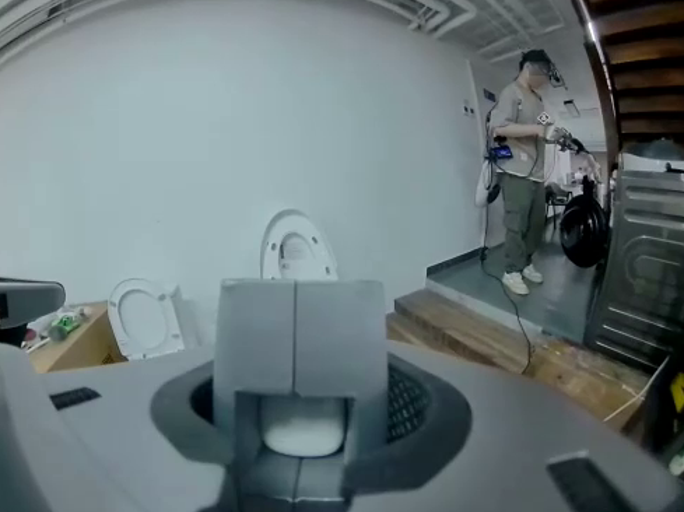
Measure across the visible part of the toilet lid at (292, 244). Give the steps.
Actual size ~ 34.6 cm
Edges: (262, 244), (326, 244)
Size in pixels = 326 - 262 = 64 px
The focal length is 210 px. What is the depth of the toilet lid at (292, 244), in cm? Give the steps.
Distance = focal length * actual size / size in pixels = 210 * 34.6 / 64 = 113.5 cm
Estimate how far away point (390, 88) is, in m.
1.381
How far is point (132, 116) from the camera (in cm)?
86.8
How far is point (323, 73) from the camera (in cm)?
119.9
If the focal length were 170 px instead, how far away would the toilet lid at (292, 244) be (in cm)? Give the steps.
Distance = focal length * actual size / size in pixels = 170 * 34.6 / 64 = 91.9 cm
